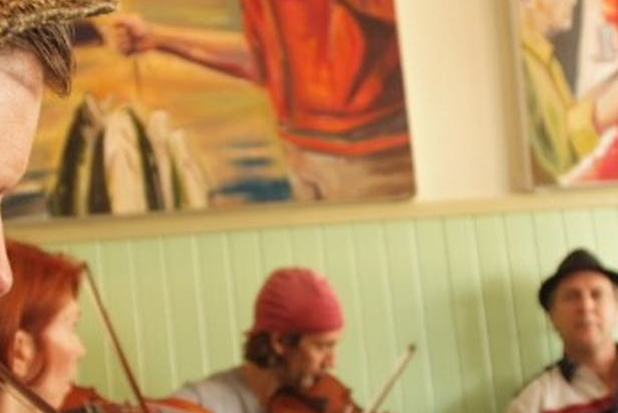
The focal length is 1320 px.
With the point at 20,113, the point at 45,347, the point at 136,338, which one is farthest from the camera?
the point at 136,338

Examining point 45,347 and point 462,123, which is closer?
point 45,347

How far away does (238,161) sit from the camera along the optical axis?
358cm

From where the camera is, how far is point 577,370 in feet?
11.4

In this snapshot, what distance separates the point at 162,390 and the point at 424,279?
0.79m

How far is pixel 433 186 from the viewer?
3755mm

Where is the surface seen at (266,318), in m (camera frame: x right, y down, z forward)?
(-0.10, 0.27, 3.24)

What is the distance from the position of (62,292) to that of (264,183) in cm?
109

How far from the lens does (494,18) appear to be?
386cm

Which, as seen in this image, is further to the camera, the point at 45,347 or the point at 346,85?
the point at 346,85

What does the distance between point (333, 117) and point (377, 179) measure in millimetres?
208

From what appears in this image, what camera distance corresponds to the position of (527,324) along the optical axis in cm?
370

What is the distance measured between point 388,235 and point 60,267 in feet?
4.16

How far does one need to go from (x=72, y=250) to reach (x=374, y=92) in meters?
0.93

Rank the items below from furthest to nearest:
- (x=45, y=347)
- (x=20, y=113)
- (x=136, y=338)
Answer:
(x=136, y=338)
(x=45, y=347)
(x=20, y=113)

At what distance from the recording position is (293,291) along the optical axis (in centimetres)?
323

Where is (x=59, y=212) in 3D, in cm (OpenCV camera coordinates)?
(-65, 2, 347)

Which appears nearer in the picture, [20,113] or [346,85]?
[20,113]

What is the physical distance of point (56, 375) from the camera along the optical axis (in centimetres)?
250

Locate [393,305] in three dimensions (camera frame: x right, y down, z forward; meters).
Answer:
(0.23, 0.27, 3.64)

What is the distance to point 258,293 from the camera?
3.49 m

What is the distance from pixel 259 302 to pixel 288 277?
0.10 m

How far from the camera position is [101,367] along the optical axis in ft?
11.2
